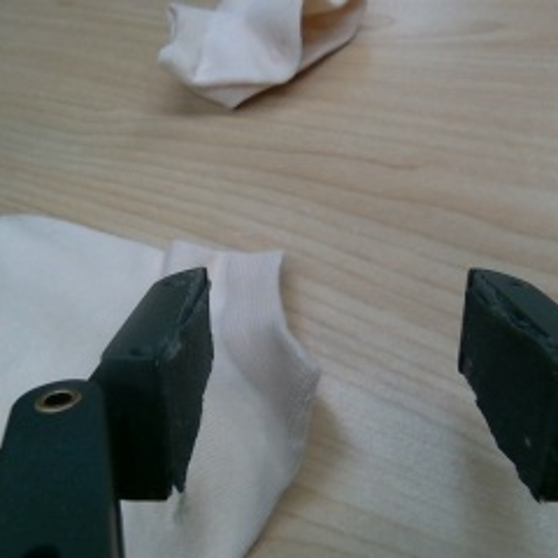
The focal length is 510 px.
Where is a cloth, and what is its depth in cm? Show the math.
Position in the image: (240, 47)
Edges: (161, 53), (328, 53)
Size in the image = 328 - 161 = 167 px
Actual size: about 7.5 cm
Distance from the camera = focal length * actual size / size in the image = 510 * 7.5 / 167 = 22.9 cm
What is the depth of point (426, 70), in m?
0.211
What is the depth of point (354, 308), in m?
0.149
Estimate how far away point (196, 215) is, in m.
0.189
